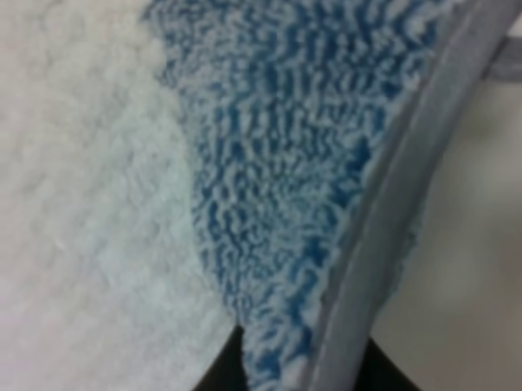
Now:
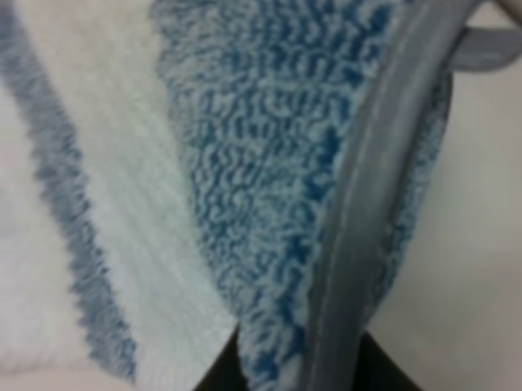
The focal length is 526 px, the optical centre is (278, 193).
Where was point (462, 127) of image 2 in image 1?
out of view
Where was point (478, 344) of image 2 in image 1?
out of view
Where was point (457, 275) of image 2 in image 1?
out of view
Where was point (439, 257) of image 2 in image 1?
out of view
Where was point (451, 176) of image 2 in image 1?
out of view
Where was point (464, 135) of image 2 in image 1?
out of view
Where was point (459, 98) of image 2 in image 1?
out of view
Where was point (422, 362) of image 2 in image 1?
out of view
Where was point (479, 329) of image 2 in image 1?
out of view
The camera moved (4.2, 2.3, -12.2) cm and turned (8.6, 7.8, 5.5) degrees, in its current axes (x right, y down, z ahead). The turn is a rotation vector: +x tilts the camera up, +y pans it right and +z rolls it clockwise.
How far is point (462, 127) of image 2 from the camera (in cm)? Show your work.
Same point in image 1: out of view, so can't triangulate
Depth by eye ~ 29.1 cm
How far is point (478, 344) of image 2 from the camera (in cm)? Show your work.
Same point in image 1: out of view, so can't triangulate
Depth by eye ~ 32.7 cm
